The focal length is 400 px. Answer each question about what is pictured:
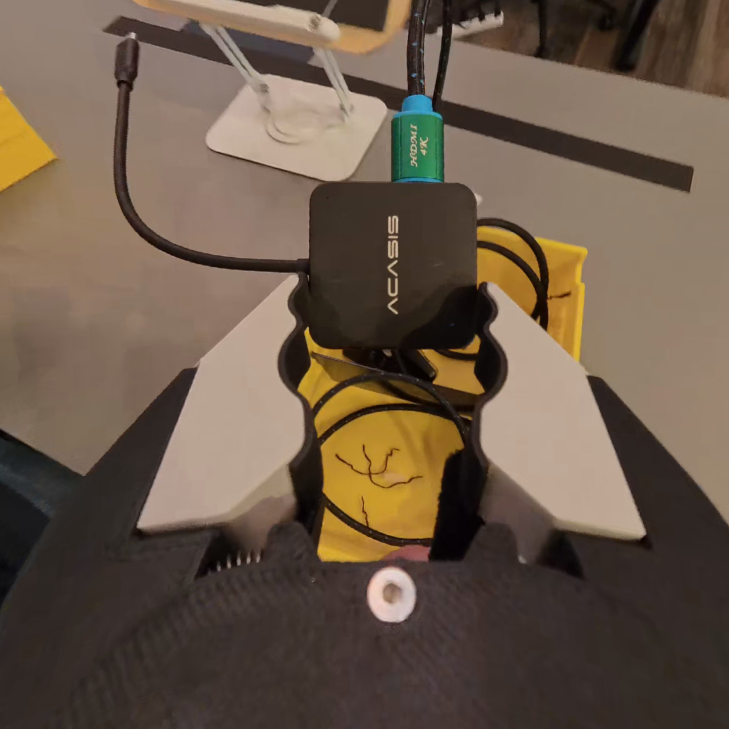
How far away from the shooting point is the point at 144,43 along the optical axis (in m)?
0.640

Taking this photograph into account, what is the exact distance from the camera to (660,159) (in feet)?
1.511

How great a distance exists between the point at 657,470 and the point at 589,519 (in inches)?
0.72

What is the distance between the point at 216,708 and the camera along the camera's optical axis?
0.046m

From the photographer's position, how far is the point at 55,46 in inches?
25.88

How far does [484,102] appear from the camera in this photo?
20.61 inches

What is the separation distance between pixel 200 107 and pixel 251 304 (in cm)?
35.7

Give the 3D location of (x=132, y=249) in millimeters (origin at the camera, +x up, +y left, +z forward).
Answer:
(148, 284, 497)

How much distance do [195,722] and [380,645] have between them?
0.019m

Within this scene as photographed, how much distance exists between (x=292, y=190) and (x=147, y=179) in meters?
0.202

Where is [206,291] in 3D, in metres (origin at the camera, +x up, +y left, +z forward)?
(0.090, 0.181, 0.466)

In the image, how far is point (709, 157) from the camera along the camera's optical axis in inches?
17.90

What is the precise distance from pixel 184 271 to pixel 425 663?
505mm

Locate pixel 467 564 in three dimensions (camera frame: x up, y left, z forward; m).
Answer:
(-0.026, -0.014, 0.056)

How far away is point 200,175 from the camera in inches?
20.75

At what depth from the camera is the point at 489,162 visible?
1.599ft

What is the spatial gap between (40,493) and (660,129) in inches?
33.37

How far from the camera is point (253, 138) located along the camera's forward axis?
0.537 metres
